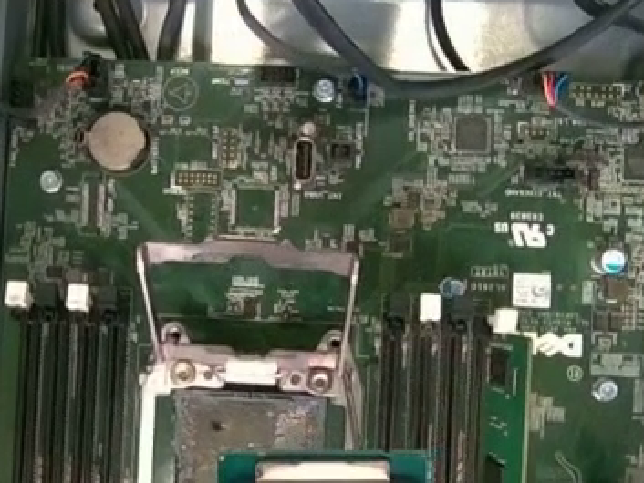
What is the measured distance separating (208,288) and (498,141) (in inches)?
4.43

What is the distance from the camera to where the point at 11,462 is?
0.241 meters

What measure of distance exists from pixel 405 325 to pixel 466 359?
23 mm

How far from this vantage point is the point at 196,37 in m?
0.270

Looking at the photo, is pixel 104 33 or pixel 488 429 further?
pixel 104 33

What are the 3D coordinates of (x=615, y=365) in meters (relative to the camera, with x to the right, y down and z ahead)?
(0.100, 0.042, 0.251)

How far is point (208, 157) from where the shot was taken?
25.2 cm

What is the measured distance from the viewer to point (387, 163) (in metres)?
0.254

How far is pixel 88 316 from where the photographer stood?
0.240m

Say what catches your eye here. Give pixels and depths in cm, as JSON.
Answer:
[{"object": "cpu cover", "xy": [250, 359], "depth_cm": 24.2}]

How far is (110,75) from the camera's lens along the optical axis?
9.94 inches

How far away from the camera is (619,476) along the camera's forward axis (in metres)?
0.249

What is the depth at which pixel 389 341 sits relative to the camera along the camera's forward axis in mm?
246

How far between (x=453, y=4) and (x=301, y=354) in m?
0.140

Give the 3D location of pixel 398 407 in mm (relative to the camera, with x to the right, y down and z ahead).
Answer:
(26, 56, 246)

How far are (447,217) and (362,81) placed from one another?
0.185 feet
